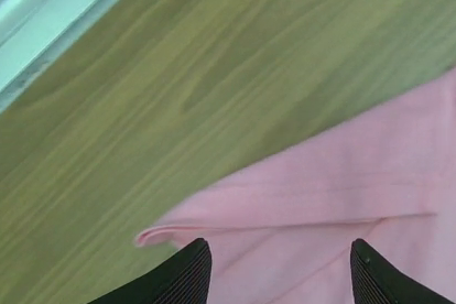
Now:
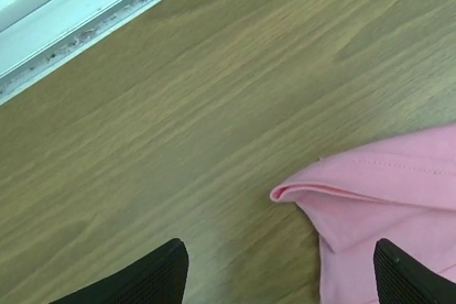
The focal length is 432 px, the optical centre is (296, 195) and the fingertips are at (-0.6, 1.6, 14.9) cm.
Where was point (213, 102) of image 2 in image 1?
[86, 167]
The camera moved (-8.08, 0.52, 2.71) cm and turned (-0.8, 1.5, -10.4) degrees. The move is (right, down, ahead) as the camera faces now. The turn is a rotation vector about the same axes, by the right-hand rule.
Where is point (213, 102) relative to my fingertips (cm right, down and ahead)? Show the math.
Same point in image 1: (86, 167)
Lens distortion: small
Without the rotation = (86, 167) rotated by (0.8, -1.5, 10.4) degrees = (81, 122)
Disparity in x = 81 - 213 = -132 px
Pixels from centre = 81 - 296 = -215 px
Depth = (focal length * move right - pixels from centre * move ahead) / disparity = (432 * (-8.08) - (-215) * 2.71) / (-132) = (-3490.56 - (-582.65)) / (-132) = -2907.91 / (-132) = 22.0 cm
Right of the camera = (x - centre x) * depth / focal length = (213 - 296) * 22.0 / 432 = -4.2 cm
Down from the camera = (y - centre y) * depth / focal length = (102 - 195) * 22.0 / 432 = -4.7 cm
Offset = (right, down, depth) - fingertips = (-4.2, -4.7, 22.0) - (-0.6, 1.6, 14.9) = (-3.6, -6.3, 7.1) cm
Would the fingertips close on that exact spot? no
